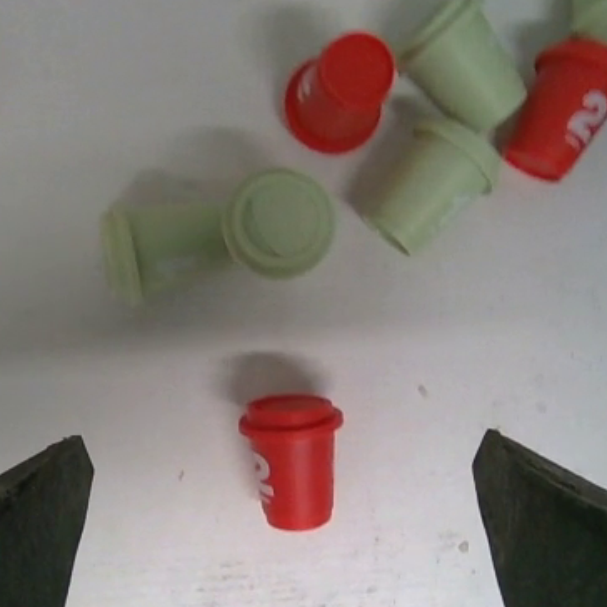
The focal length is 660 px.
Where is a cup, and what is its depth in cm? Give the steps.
Position in the image: (454, 55)
Edges: (427, 22), (514, 110)
Size in pixels = sqrt((514 - 427)^2 + (110 - 22)^2) = 124 px
Actual size ≈ 4.4 cm
Depth = focal length * actual size / size in pixels = 660 * 4.4 / 124 = 23.4 cm
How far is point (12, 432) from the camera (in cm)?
24.2
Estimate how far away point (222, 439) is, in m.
0.247
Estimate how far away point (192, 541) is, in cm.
24.6
